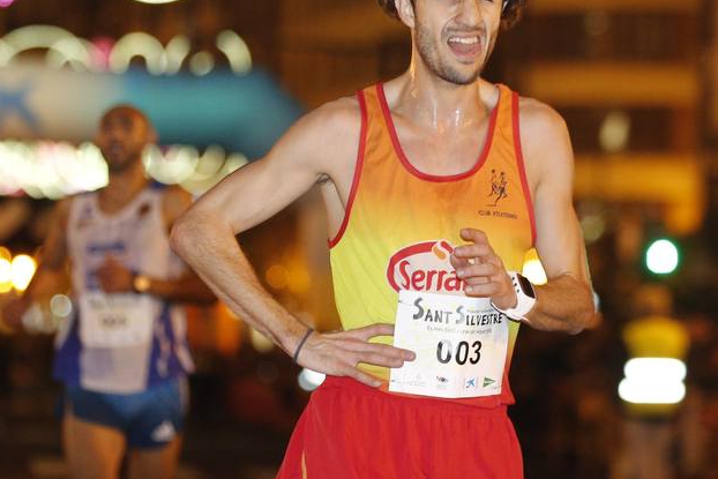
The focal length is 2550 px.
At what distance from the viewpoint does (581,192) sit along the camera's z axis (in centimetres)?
7485

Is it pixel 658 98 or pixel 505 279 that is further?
pixel 658 98

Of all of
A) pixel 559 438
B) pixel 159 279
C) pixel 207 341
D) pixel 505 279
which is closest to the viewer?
pixel 505 279

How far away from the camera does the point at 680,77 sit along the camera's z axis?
75.8 metres

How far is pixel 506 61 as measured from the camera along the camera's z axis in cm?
4254

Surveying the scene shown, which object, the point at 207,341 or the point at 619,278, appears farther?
the point at 207,341

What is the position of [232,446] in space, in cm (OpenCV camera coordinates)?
(-158, 259, 3199)

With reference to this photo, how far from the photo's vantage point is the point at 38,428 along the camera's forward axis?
3607 cm

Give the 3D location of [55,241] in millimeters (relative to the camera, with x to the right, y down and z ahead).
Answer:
(-1113, 8, 9379)

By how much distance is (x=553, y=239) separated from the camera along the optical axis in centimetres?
546

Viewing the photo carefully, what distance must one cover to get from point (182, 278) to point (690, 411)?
1460 cm

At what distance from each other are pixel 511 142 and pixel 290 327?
2.02 feet

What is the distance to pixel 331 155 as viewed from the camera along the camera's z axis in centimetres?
538

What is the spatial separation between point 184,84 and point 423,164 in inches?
981

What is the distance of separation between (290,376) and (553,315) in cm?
3320

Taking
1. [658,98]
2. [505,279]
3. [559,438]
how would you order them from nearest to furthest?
[505,279], [559,438], [658,98]

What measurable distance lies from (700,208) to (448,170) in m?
68.6

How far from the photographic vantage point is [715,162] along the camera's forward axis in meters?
69.7

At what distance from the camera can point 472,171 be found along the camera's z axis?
5.32 metres

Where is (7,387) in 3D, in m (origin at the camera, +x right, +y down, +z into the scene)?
(-5.81, 2.44, 42.26)

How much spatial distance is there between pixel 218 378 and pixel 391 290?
36.6 m

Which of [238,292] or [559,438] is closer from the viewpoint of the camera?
[238,292]

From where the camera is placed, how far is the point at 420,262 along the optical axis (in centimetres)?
524
